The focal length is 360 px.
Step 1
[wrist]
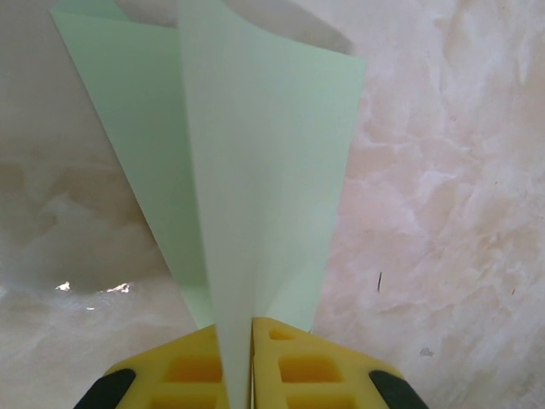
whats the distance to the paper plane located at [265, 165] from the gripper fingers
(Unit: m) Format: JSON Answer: {"result_m": 0.048}
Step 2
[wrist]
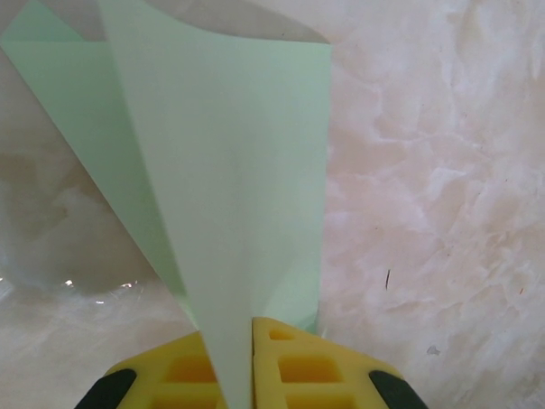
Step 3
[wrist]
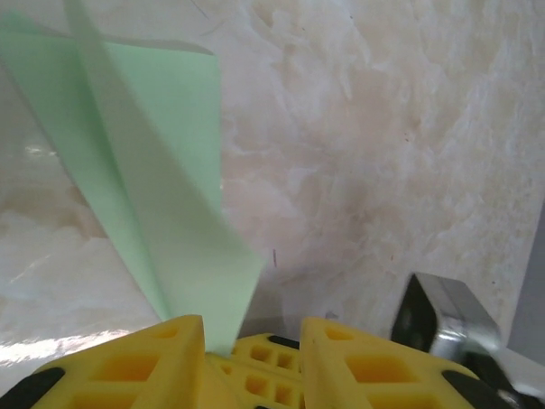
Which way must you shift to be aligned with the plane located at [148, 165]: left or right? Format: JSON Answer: {"result": "left"}
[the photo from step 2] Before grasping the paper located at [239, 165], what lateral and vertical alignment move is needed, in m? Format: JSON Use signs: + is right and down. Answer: {"right_m": -0.004, "down_m": -0.037}
